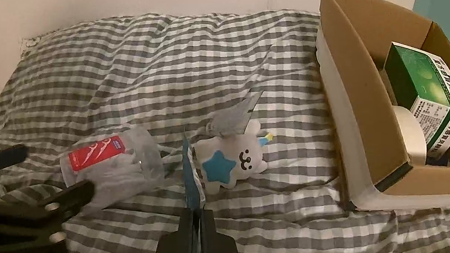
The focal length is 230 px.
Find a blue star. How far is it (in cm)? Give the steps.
Position in the image: (217, 167)
Opposite edges: (206, 160), (230, 176)
Apparent size = sqrt((230 - 206)^2 + (176 - 160)^2) = 29 px
Actual size ≈ 2.5 cm
Distance = focal length * actual size / apparent size = 230 * 2.5 / 29 = 19.8 cm
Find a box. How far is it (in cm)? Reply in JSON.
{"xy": [360, 26], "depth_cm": 18.7}
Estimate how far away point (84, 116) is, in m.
0.277
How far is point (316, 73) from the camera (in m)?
0.246
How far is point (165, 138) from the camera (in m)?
0.250
